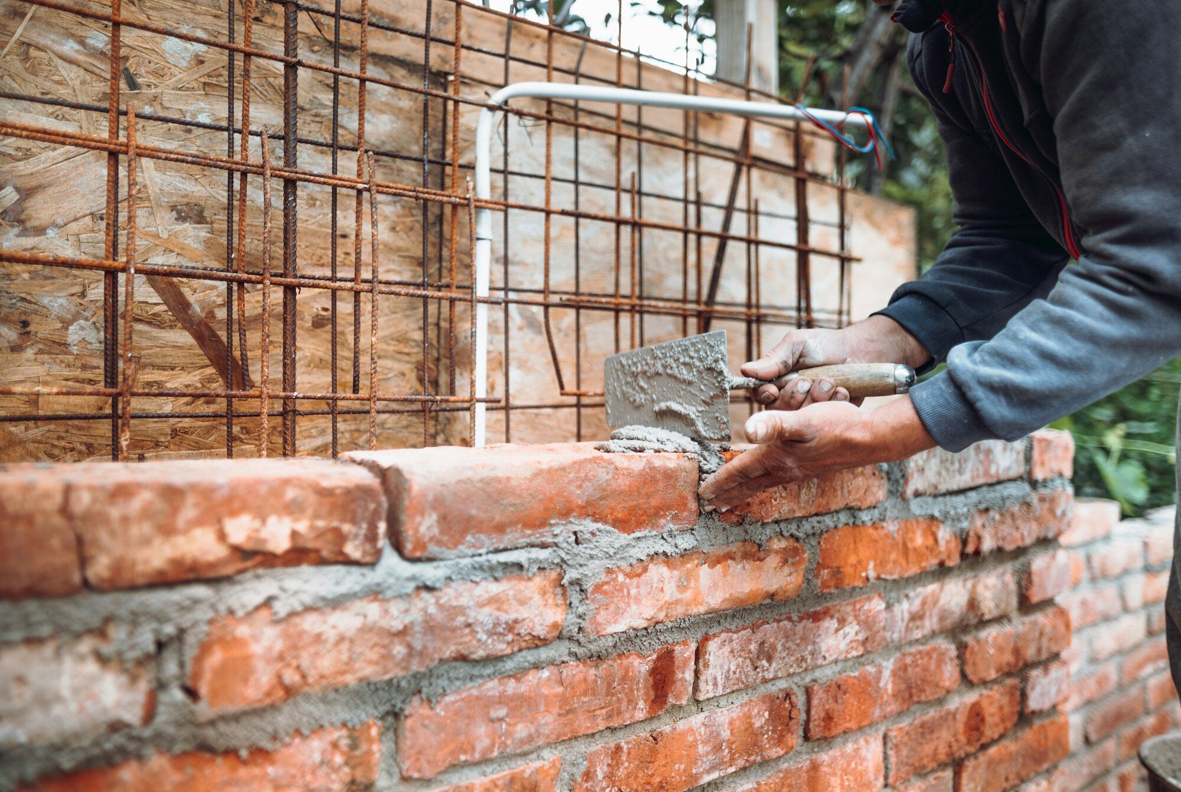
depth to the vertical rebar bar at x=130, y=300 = 0.713 meters
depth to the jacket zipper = 0.834 meters
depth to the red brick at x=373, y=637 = 0.600 meters
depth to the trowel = 0.758 meters
